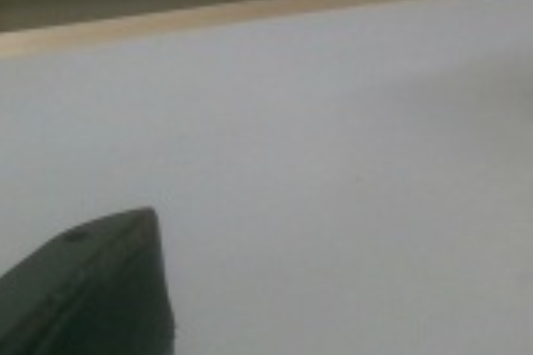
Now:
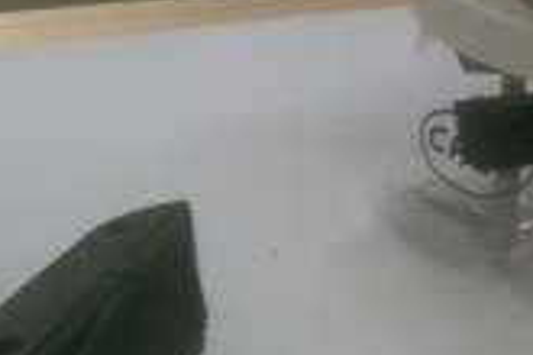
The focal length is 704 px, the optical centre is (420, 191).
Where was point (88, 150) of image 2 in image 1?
[188, 111]
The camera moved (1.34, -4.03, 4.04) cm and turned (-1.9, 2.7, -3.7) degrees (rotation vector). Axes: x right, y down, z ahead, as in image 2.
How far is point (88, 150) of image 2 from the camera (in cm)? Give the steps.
Match in image 1: (188, 111)
Lens distortion: small
Corrected for the turn = (188, 111) rotated by (1.9, -2.7, 3.7) degrees = (156, 69)
Parallax in y = 69 - 150 = -81 px
Pixels from centre = 69 - 191 = -122 px
Depth = (focal length * move down - pixels from centre * move ahead) / parallax = (704 * (-4.03) - (-122) * 4.04) / (-81) = (-2837.12 - (-492.88)) / (-81) = -2344.24 / (-81) = 28.9 cm
